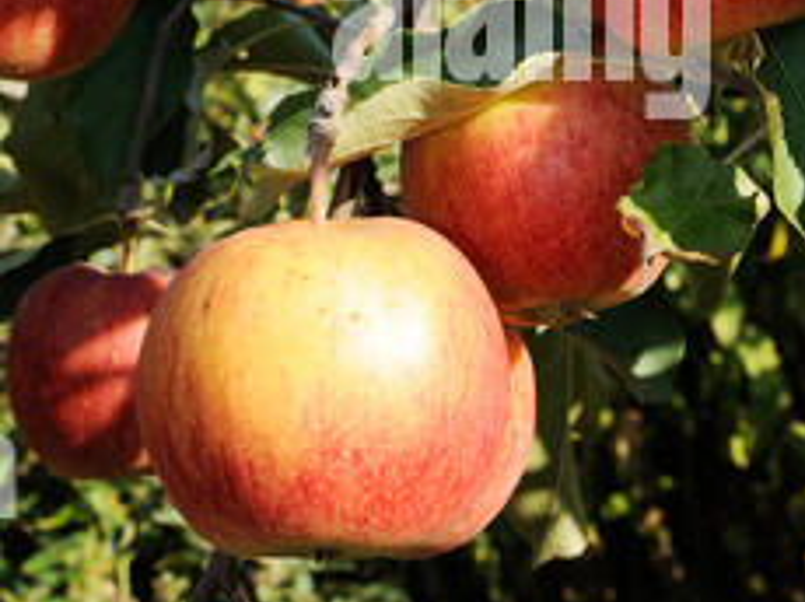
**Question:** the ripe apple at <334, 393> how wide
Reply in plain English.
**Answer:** In reality, the ripe apple at <334, 393> is 81 millimeters wide.

